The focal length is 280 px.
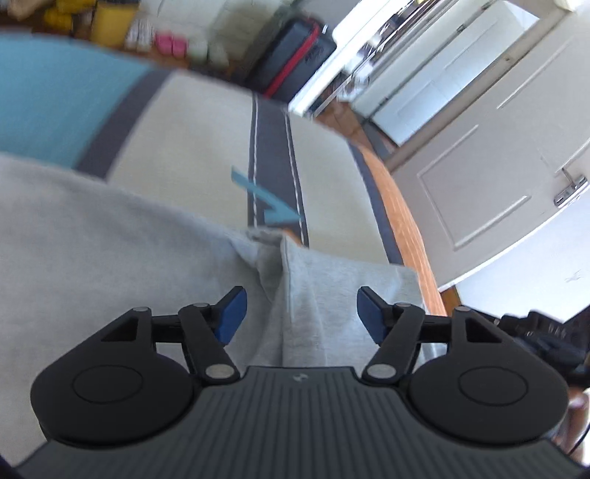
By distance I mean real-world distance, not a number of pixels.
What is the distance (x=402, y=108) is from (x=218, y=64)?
1826 mm

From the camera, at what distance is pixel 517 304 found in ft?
3.429

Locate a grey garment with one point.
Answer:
(122, 251)

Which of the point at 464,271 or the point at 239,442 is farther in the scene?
the point at 464,271

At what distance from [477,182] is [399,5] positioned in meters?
0.984

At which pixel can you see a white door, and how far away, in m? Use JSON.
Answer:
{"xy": [486, 184], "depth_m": 1.200}

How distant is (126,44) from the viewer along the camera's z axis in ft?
2.946

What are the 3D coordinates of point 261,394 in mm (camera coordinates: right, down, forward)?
(-8, 36, 53)

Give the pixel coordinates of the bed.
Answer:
[207, 140]

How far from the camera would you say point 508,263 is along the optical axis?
106.9 cm

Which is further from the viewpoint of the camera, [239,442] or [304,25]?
[304,25]

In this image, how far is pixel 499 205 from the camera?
1117 millimetres

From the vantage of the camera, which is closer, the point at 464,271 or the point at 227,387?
the point at 227,387

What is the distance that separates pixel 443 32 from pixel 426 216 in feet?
5.410

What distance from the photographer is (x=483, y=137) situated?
123.3 cm

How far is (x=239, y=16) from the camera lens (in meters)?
1.215

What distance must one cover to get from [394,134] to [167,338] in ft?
8.506

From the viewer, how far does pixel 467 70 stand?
1802 millimetres

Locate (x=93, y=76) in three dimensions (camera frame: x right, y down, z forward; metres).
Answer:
(-0.211, -0.159, 0.190)

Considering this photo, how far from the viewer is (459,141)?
1.382 meters
